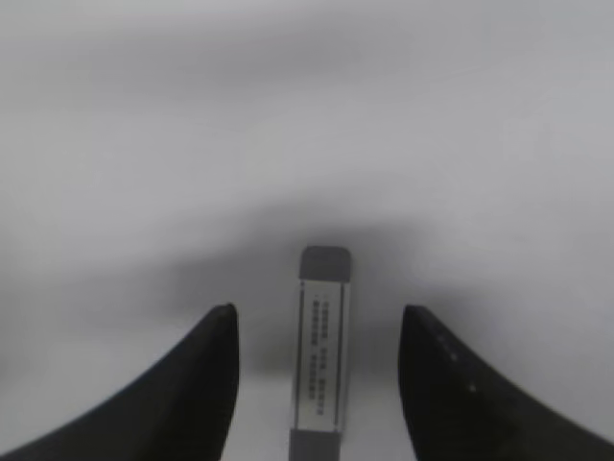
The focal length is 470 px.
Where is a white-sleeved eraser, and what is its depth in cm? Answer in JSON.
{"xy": [323, 359], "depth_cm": 13.9}
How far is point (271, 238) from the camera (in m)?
0.147
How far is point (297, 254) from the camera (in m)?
0.147
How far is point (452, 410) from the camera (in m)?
0.082
